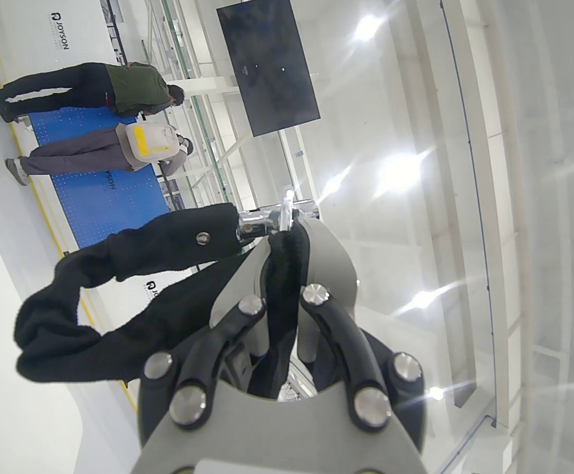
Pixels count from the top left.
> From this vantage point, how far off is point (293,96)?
3040 millimetres
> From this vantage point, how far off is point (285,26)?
2783 millimetres
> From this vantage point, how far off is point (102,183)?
2453 millimetres
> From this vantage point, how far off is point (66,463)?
344 millimetres
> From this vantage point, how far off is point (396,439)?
52 millimetres
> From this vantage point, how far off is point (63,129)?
2243 millimetres
